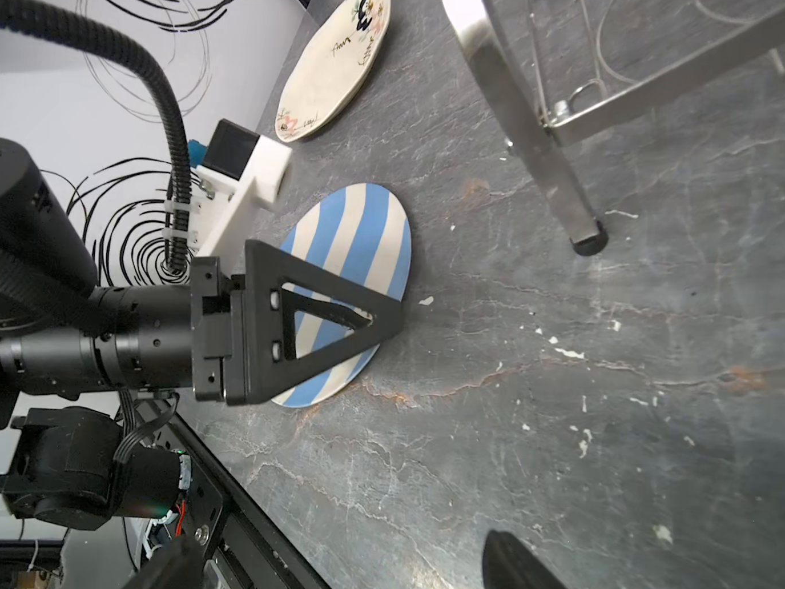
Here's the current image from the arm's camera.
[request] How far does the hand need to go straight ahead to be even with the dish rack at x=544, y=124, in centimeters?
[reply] 10.3
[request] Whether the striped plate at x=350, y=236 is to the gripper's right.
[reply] yes
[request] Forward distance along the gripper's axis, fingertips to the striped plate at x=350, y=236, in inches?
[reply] 11.3
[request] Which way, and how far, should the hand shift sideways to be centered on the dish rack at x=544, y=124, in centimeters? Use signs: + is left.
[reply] -8.1
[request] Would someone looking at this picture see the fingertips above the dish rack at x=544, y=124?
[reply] no
